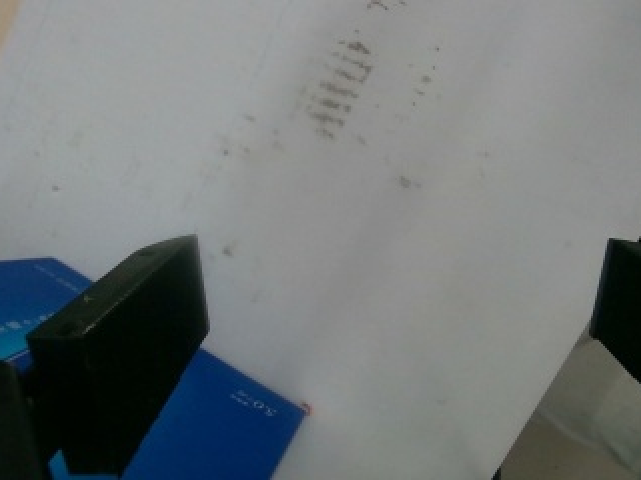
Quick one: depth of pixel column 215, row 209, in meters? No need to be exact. 0.34 m
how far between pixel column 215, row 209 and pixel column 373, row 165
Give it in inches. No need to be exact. 5 in
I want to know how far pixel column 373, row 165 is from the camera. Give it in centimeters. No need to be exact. 32 cm
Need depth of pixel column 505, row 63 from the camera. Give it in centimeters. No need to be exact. 29 cm
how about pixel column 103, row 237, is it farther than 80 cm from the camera no
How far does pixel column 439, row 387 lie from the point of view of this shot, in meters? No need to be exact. 0.32 m
